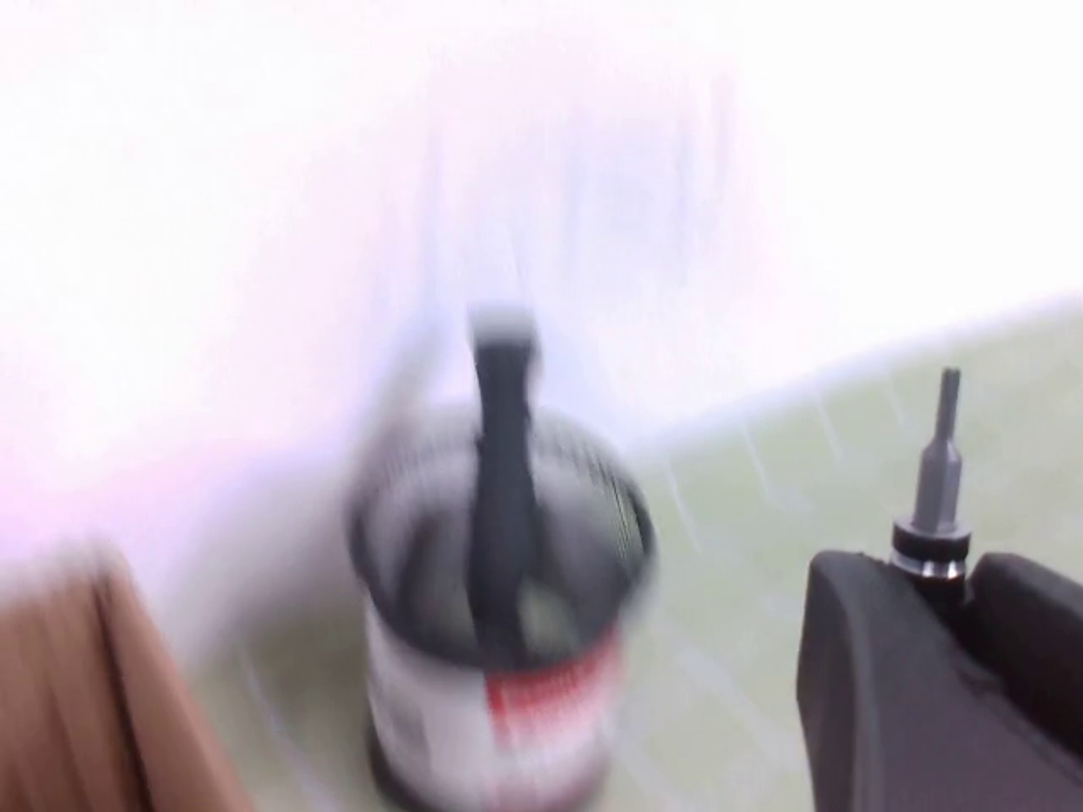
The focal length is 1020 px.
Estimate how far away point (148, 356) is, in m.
0.298
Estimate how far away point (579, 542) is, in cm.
32.8
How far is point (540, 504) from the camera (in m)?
0.334
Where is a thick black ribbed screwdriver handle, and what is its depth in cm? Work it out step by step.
Location: (505, 506)
Edges: (476, 494), (536, 496)
Apparent size = sqrt((536 - 476)^2 + (496 - 494)^2) = 60 px
True size: about 1.9 cm
Distance = focal length * true size / apparent size = 1020 * 1.9 / 60 = 32.3 cm
